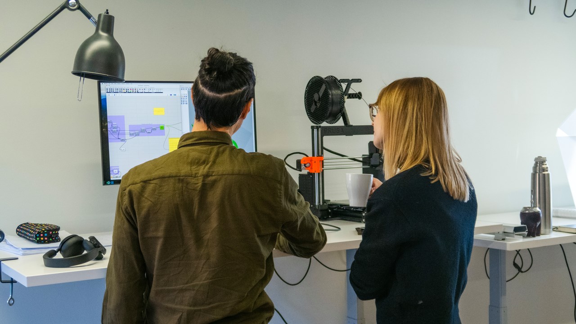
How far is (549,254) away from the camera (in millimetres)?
3102

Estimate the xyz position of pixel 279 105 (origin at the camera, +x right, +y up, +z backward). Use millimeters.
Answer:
(-39, 264, -2410)

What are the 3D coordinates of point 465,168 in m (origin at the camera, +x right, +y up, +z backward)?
(1.00, -0.03, -2.87)

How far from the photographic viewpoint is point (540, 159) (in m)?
2.29

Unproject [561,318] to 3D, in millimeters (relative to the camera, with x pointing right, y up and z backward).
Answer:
(1688, -966, -3164)

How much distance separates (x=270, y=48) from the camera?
2.37 meters

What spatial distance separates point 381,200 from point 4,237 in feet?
4.29

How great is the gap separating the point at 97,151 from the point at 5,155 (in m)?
0.32

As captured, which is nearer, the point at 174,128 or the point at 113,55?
the point at 113,55

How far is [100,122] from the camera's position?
5.94 feet

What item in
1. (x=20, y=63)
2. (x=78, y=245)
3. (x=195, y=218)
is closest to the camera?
(x=195, y=218)

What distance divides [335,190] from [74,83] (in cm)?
129

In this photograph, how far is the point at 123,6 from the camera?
207 centimetres

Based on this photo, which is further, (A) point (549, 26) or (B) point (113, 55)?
(A) point (549, 26)

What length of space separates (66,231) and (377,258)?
4.25 feet

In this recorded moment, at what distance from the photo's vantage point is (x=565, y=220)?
8.55 feet

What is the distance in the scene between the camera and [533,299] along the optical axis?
3.07 metres

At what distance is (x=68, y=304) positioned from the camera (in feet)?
6.79

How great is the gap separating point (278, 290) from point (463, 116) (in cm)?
140

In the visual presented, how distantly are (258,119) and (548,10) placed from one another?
1964mm

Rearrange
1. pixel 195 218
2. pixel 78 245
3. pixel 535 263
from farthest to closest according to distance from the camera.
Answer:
pixel 535 263, pixel 78 245, pixel 195 218

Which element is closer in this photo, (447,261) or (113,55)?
(447,261)

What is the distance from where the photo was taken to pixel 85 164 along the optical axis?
6.70 feet
